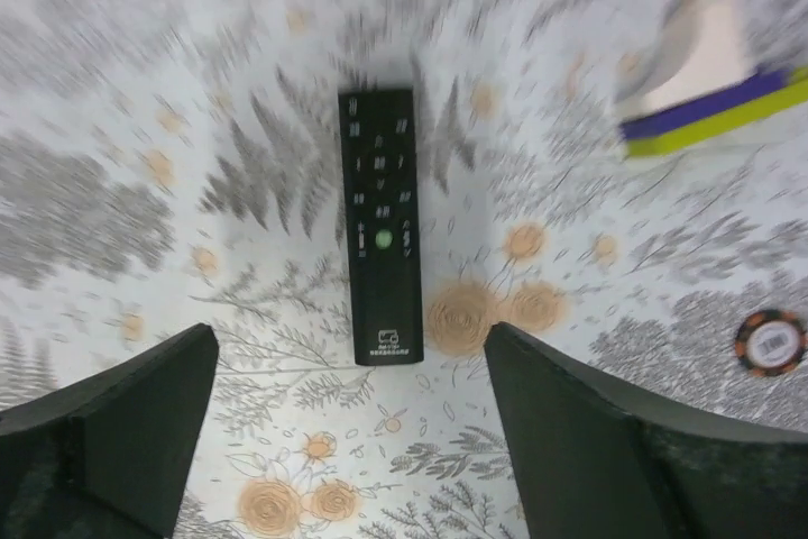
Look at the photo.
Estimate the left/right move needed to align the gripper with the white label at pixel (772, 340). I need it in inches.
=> 9.5 inches right
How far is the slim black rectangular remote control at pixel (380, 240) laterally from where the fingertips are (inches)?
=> 0.6 inches right
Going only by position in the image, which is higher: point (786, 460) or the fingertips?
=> the fingertips
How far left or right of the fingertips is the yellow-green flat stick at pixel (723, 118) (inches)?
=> 6.9 inches right
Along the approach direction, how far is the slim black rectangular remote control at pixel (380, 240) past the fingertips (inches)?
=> 3.9 inches
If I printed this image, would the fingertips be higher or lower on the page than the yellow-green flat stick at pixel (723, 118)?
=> lower
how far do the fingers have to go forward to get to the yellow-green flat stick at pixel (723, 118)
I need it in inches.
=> 4.8 inches
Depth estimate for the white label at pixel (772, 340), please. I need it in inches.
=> 10.8 inches
